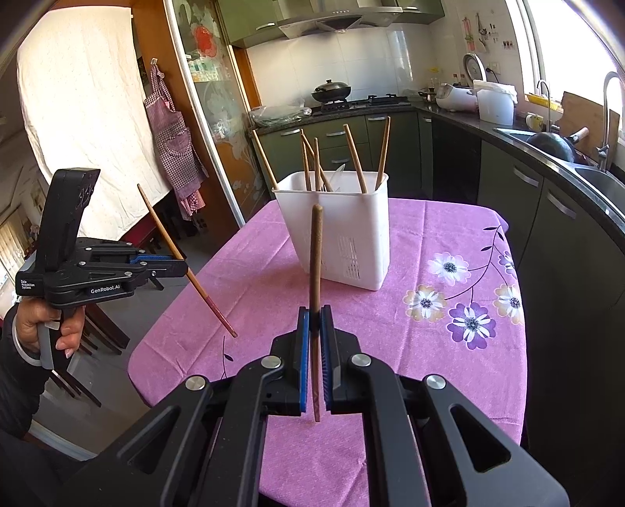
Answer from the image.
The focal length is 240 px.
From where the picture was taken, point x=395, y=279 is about 0.35 meters away.
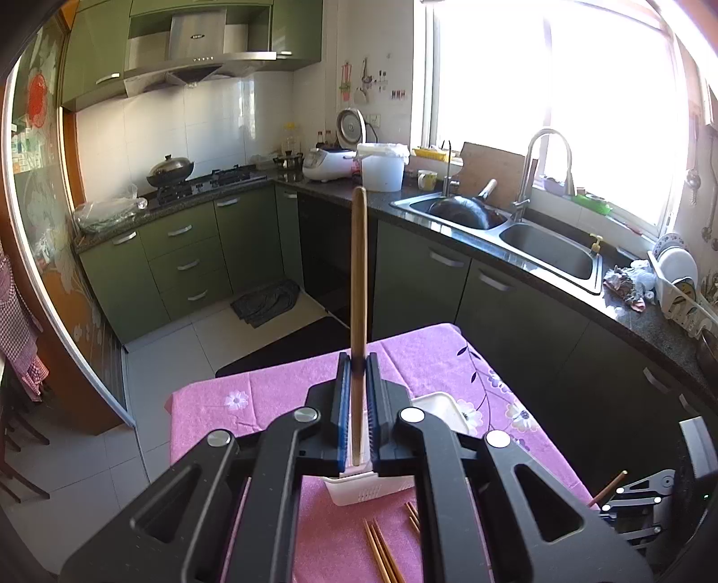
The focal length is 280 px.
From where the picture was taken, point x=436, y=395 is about 0.26 meters away.
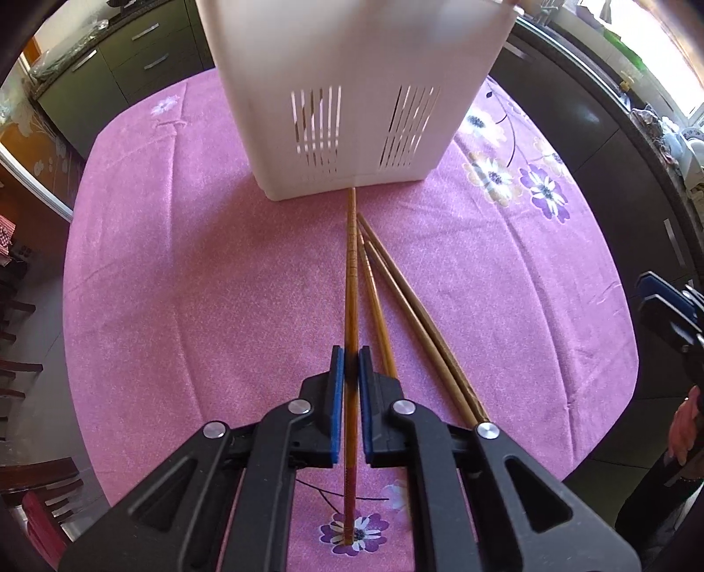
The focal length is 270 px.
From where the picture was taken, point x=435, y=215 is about 0.20 meters away.
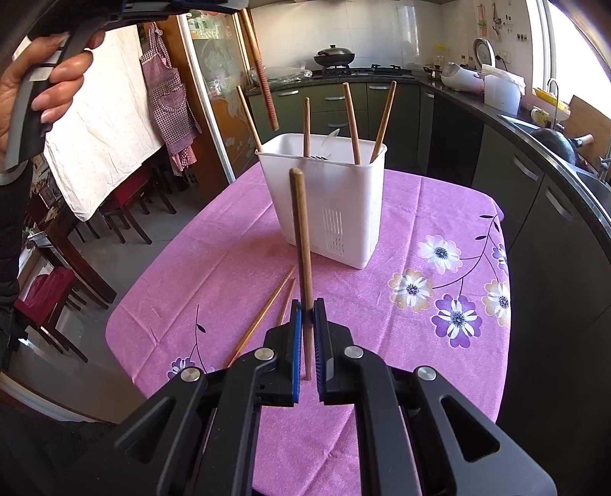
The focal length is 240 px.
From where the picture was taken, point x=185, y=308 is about 0.31 meters away.
